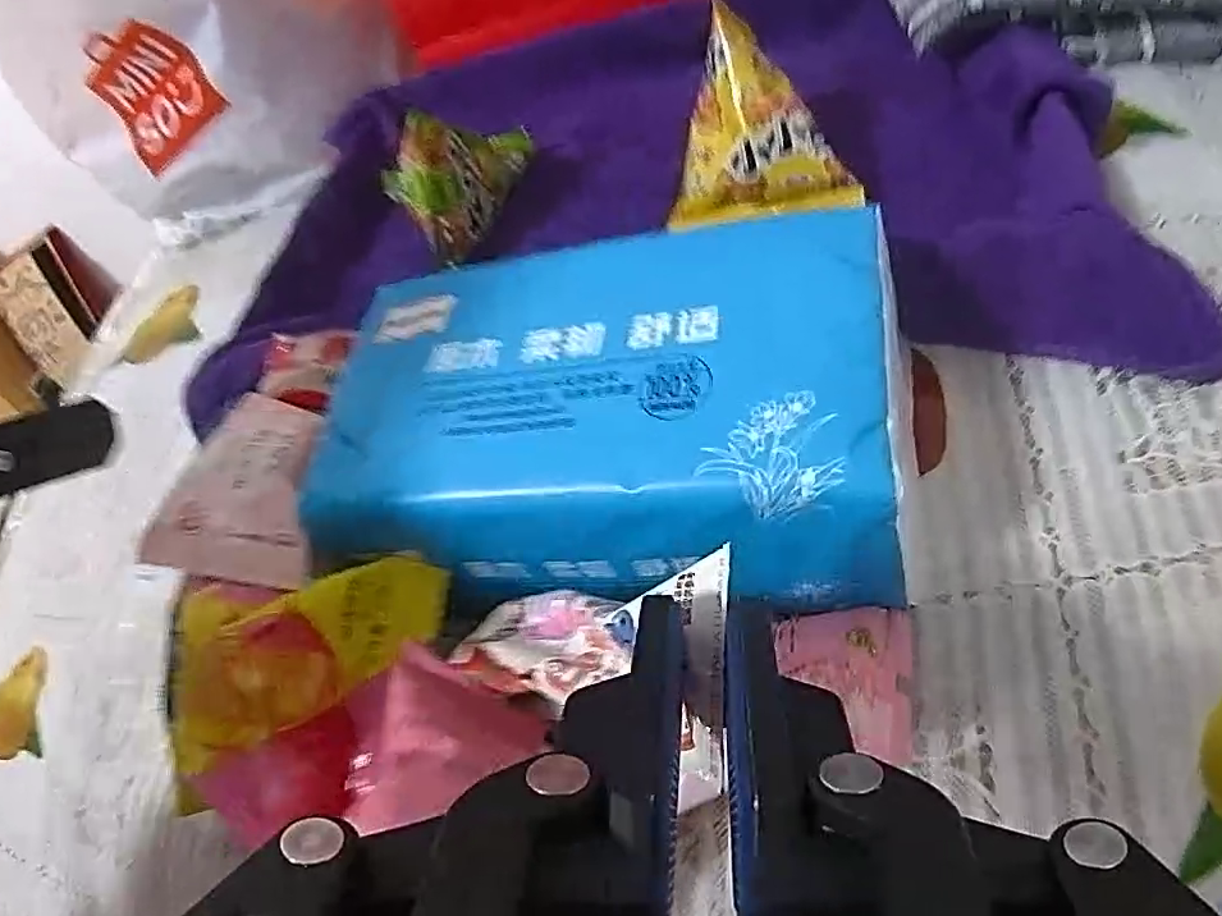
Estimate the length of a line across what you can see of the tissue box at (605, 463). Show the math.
Physical size ≈ 9.2 cm
Opposite edges: (598, 243), (610, 594)
Size in pixels = √((610 − 598)² + (594 − 243)²) = 351 px
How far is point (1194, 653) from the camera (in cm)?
15.7
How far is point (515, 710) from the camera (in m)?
0.167
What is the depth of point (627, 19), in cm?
36.4
